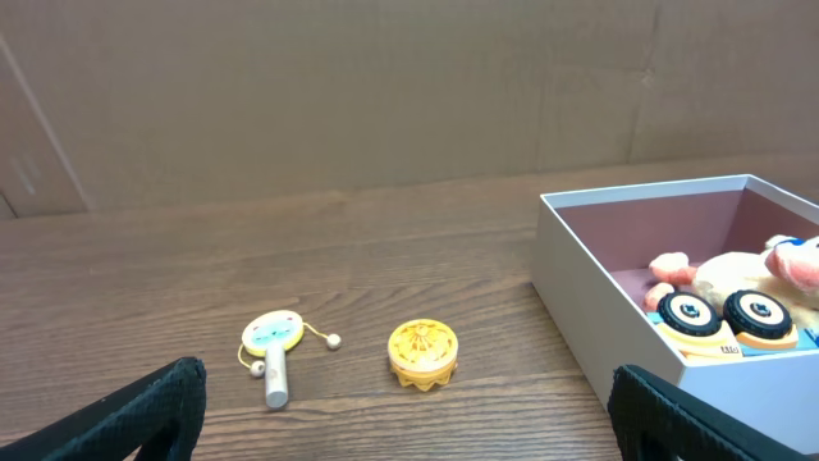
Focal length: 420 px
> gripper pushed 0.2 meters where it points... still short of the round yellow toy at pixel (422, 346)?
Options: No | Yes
No
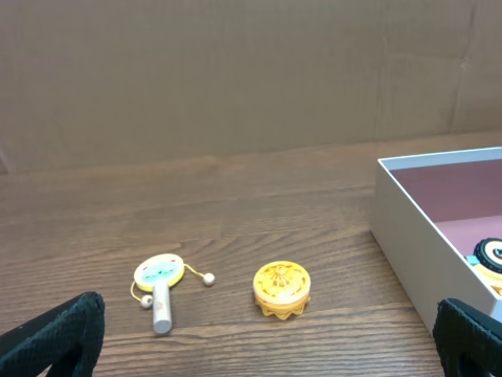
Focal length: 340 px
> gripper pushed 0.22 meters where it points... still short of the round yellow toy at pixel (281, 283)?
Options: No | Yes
No
